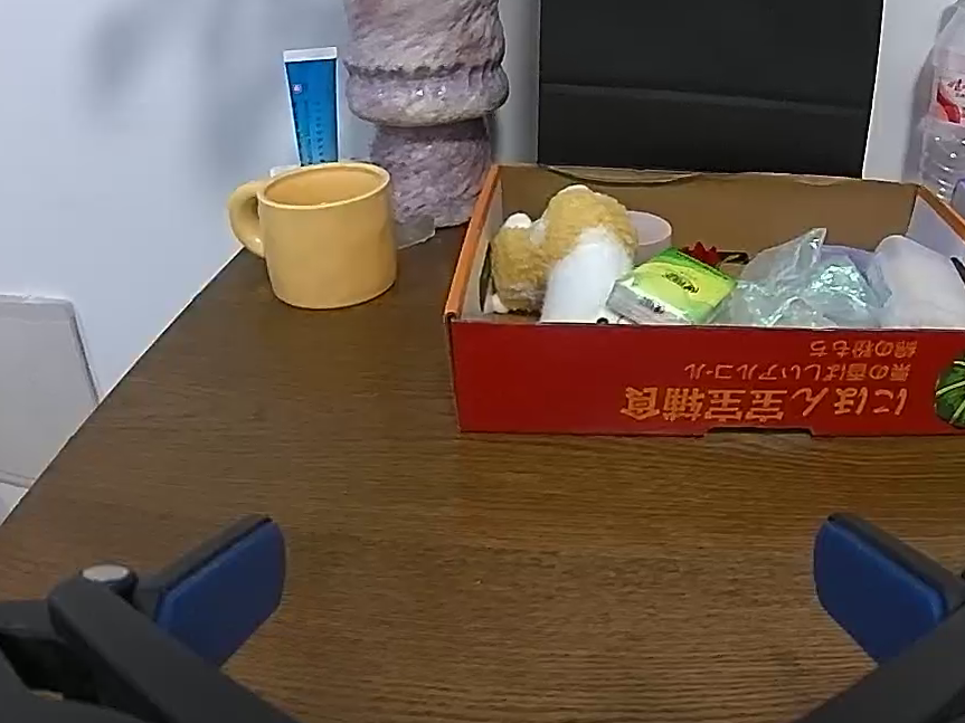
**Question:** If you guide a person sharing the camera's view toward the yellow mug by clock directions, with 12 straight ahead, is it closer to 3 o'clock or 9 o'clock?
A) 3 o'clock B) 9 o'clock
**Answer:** B

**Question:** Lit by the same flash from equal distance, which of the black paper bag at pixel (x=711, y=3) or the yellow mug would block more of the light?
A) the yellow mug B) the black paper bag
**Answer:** B

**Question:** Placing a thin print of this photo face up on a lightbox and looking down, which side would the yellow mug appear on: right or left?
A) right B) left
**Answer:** B

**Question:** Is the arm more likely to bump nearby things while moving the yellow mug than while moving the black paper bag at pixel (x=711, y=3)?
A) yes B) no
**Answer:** B

